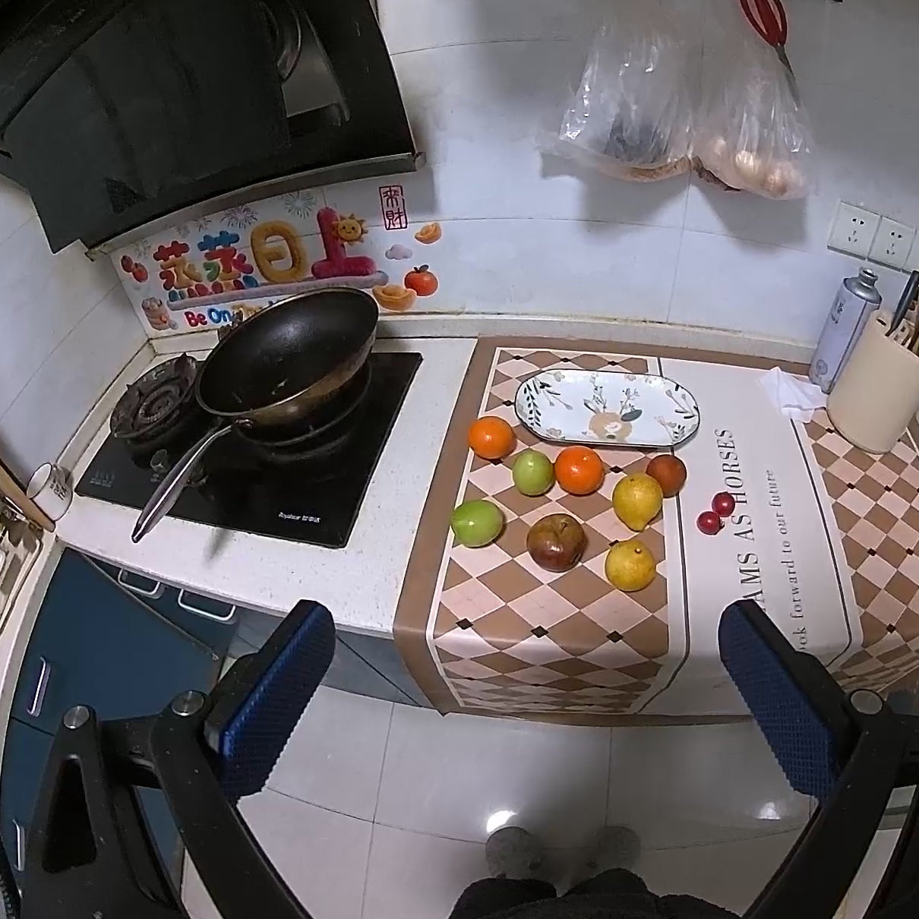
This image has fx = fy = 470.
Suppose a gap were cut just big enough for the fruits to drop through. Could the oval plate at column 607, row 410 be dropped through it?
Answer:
no
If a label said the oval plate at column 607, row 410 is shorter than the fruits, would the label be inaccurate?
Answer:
yes
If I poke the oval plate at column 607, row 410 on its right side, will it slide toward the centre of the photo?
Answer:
yes
